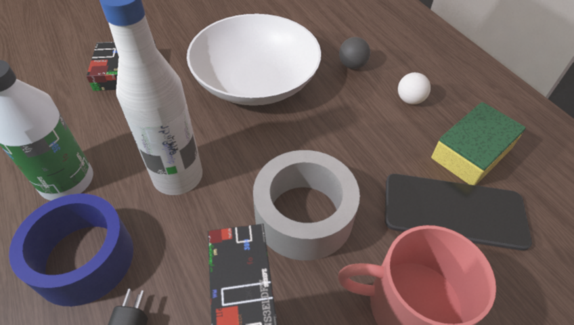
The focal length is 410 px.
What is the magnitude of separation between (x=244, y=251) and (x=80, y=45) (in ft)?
1.779

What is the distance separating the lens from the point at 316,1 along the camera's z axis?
29.09 inches

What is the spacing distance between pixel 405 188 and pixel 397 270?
0.102 m

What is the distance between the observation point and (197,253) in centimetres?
43.6

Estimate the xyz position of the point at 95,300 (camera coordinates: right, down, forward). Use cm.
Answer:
(-18.7, 13.4, 40.4)

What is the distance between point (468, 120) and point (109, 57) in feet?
1.616

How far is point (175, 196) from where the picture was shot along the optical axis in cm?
48.0

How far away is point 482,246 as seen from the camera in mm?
446

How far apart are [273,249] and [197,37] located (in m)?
0.329

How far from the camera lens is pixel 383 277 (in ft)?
1.170

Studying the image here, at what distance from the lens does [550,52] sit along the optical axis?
5.726ft

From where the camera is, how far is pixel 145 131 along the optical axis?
395mm

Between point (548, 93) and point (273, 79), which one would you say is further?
point (548, 93)

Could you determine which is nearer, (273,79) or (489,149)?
(489,149)

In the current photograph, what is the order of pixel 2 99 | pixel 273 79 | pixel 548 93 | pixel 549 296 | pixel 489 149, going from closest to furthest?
pixel 2 99 < pixel 549 296 < pixel 489 149 < pixel 273 79 < pixel 548 93

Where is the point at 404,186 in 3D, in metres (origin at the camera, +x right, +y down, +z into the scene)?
(0.137, 0.028, 0.483)

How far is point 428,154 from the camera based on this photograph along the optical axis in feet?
1.720

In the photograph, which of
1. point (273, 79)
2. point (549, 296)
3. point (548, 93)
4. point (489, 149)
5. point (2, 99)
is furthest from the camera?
point (548, 93)

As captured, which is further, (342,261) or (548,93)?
(548,93)

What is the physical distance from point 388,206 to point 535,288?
0.165 metres

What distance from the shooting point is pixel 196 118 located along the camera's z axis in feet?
1.826

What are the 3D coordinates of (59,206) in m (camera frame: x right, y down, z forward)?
(-0.227, 0.044, 0.413)

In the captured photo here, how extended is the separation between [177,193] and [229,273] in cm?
24.0
